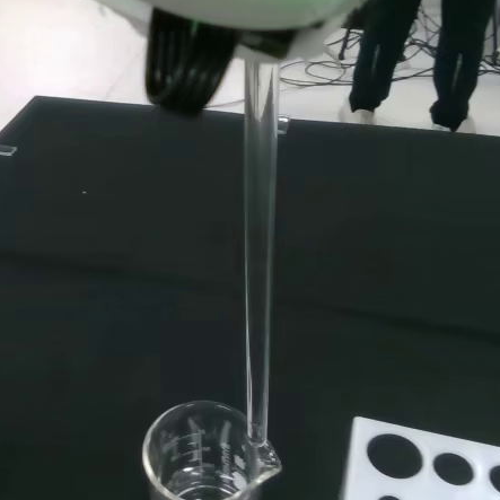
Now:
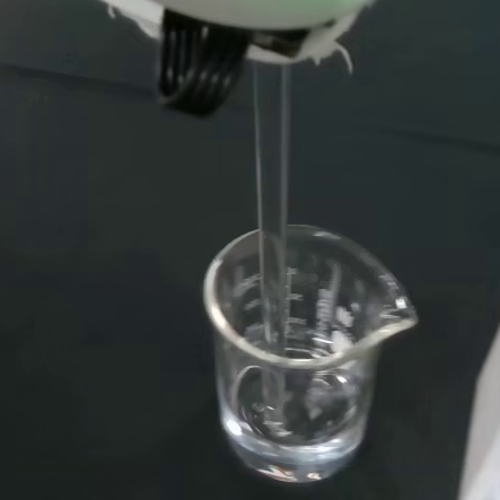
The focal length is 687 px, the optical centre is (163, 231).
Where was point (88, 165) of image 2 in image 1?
[42, 335]
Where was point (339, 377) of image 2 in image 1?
out of view
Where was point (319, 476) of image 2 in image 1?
out of view
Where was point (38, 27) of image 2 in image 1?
out of view
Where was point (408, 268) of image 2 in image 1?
[289, 412]
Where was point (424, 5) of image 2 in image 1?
[296, 189]
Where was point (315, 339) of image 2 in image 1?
[222, 476]
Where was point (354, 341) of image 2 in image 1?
[247, 480]
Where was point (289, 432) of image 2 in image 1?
out of view
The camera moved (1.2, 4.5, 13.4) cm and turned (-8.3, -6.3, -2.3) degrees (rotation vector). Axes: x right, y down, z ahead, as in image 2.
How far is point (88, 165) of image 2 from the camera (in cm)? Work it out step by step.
Same point in image 1: (42, 335)
Lens distortion: small
Corrected for the turn = (42, 335) rotated by (8.3, 6.3, 2.3) degrees = (118, 231)
Parallax in y = 231 − 165 = 66 px
Pixels from centre = 231 − 231 = 0 px
Depth = (focal length × move down − pixels from centre × move ahead) / parallax = (687 × 4.5 − 0 × 13.4) / 66 = (3091.5 − 0) / 66 = 3091.5 / 66 = 46.8 cm
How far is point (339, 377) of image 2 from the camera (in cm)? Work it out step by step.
Same point in image 1: out of view, so can't triangulate
Depth by eye ≈ 24.0 cm
